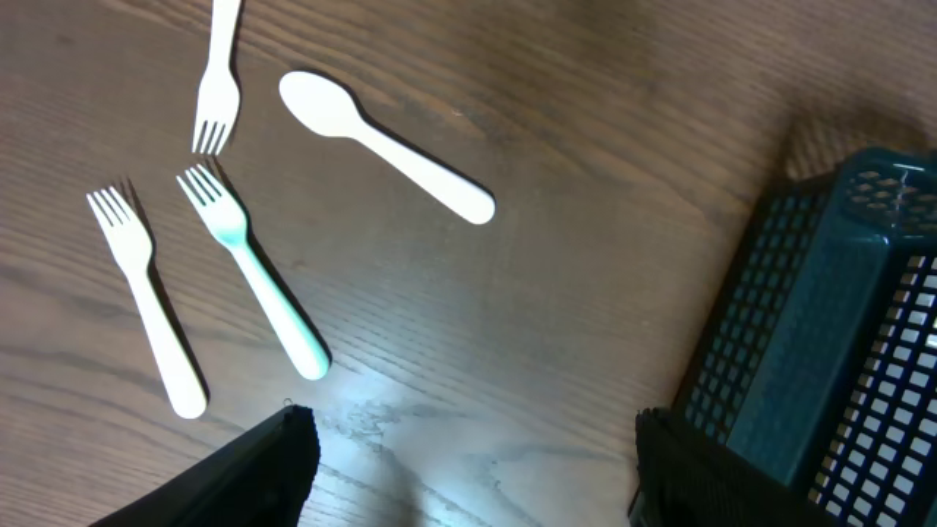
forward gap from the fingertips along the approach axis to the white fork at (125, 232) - 22.1 cm.
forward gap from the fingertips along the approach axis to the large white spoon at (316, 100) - 25.7 cm.
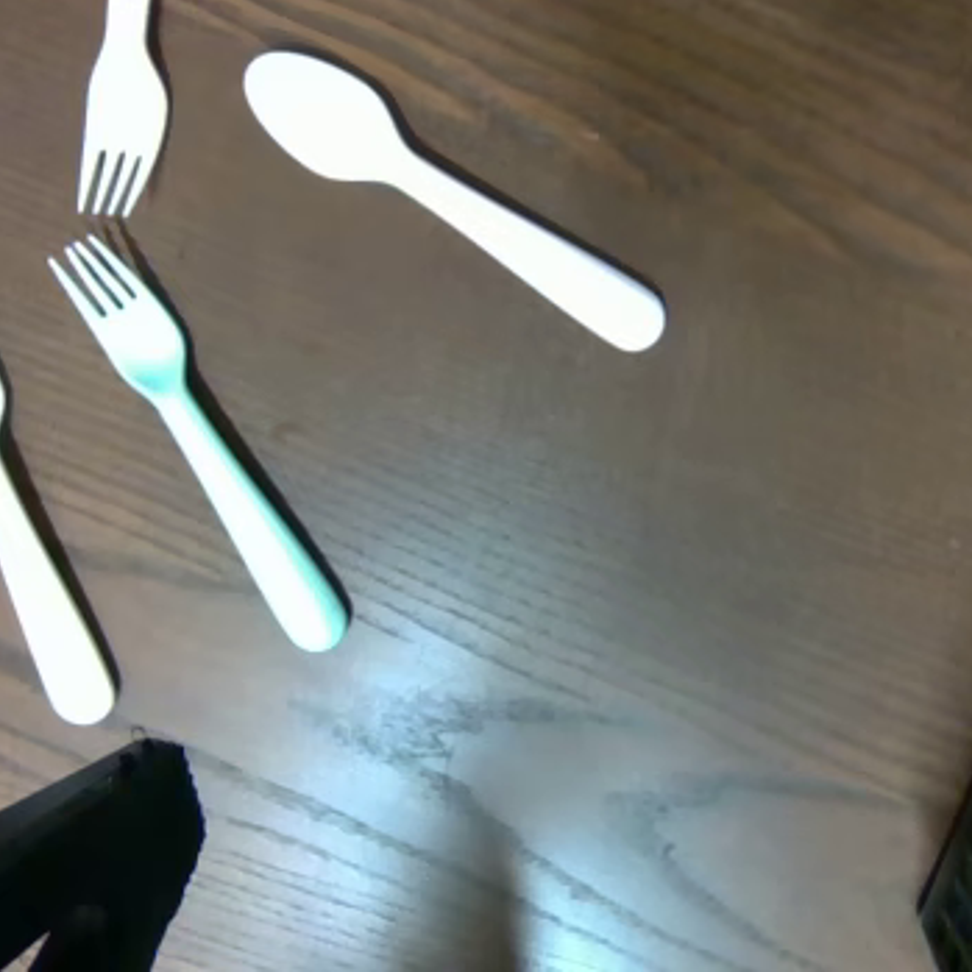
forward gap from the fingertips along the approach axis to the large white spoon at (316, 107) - 25.6 cm.
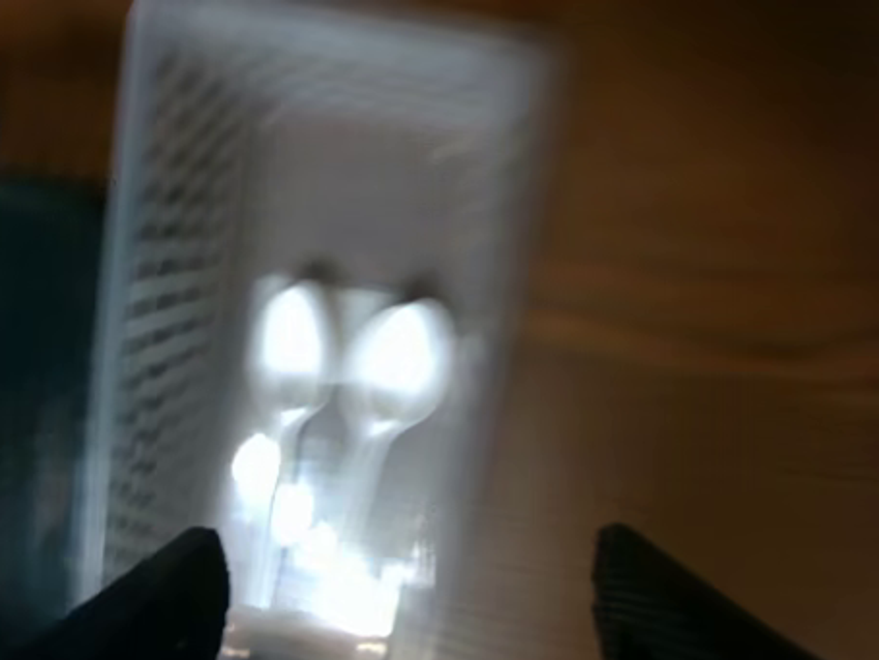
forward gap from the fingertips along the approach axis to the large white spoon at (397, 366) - 18.5 cm.
